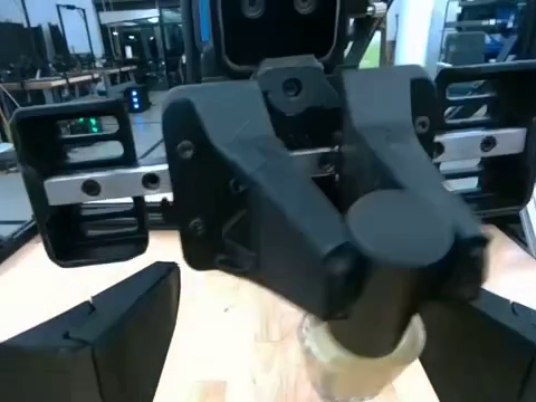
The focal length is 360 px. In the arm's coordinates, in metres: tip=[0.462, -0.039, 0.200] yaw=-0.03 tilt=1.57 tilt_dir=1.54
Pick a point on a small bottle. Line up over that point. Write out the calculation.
Small bottle: at (350, 375)
Where the gripper would land: (285, 268)
Gap right in the picture ≈ 0.010 m
Gap up in the picture ≈ -0.041 m
Picture right, in the arm's axes = (cos(yaw), sin(yaw)) = (cos(-0.03), sin(-0.03)) = (1.000, -0.030)
Picture up, in the arm's axes = (-sin(yaw), cos(yaw)) = (0.030, 1.000)
Move = gap right × picture right + gap up × picture up = 0.010 × (1.000, -0.030) + (-0.041) × (0.030, 1.000) = (0.009, -0.041) m
New position = tip + move = (0.462, -0.039) + (0.009, -0.041) = (0.471, -0.080) m
Distance to move = √(0.009² + (-0.041)²) = 0.042 m
Already lined up (within 0.02 m)? 0.042 ≥ 0.02, so no
